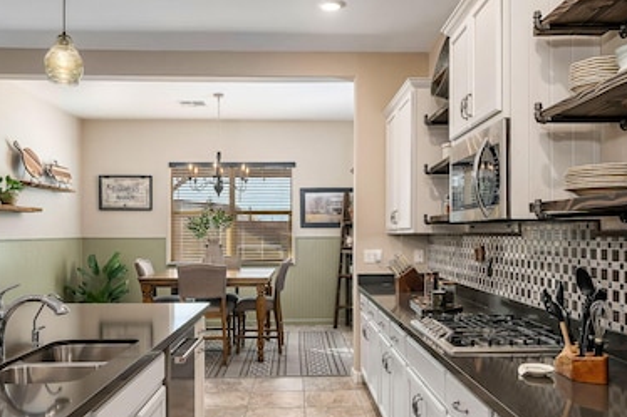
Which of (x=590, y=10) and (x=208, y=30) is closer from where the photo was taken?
(x=590, y=10)

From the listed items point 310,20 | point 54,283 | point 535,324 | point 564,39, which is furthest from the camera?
point 54,283

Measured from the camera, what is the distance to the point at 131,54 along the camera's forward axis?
4.62 m

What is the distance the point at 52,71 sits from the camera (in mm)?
2940

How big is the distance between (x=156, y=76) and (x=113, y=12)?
722mm

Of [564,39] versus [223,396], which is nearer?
[564,39]

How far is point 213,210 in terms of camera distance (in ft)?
24.5

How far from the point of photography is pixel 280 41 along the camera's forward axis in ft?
14.7

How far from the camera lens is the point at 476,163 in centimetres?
226

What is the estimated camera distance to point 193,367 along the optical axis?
2.97m

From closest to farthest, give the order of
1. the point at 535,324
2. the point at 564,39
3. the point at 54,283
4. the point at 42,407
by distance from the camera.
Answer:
the point at 42,407, the point at 564,39, the point at 535,324, the point at 54,283

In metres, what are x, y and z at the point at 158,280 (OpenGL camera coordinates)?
(-1.57, -0.74, -5.60)

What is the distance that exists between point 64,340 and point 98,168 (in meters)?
5.91

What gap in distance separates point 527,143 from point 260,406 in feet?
9.52

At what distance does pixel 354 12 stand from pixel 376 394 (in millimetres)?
2630

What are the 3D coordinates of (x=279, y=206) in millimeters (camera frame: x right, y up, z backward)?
(-471, 14, -7662)

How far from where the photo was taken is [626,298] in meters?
1.78

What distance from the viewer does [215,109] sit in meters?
7.02

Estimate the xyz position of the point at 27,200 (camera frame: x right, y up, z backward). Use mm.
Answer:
(-3104, 82, -6085)

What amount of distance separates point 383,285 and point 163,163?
437cm

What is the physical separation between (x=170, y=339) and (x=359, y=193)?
8.71 ft

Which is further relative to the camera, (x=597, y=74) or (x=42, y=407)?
(x=597, y=74)

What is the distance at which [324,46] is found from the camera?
4548 mm
